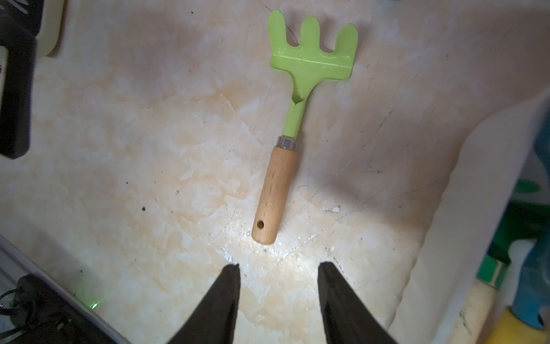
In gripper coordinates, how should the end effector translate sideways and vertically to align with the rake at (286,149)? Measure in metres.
Right by 0.007 metres / up by 0.029 metres.

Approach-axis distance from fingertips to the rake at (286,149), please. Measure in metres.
0.091 metres.

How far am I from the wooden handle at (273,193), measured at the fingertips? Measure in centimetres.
7.4 centimetres.

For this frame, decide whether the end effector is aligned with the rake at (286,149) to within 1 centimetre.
No.

